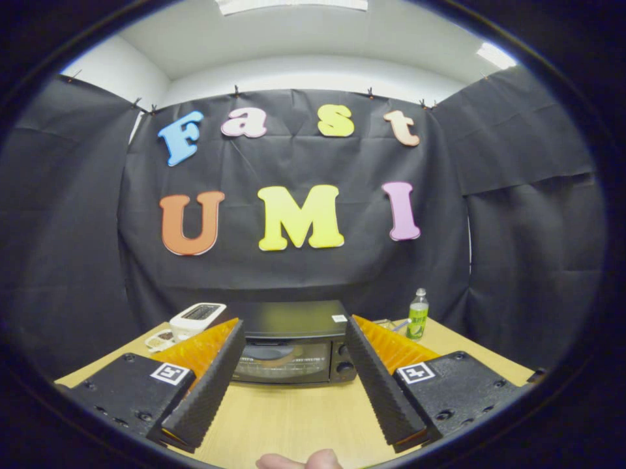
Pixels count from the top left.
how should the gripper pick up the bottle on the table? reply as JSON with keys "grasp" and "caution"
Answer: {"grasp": "close the jaws around the sides of the body, keeping it upright", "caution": "squeeze gently, it may deform or tip over"}
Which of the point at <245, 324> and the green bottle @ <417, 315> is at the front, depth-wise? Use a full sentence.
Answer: Of the point at <245, 324> and the green bottle @ <417, 315>, nearest the camera position is the point at <245, 324>.
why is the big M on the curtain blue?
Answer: It isn't, the M is yellow.
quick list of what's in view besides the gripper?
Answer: toaster oven, bottle, white device, table, black curtains, colored letters, fingertips
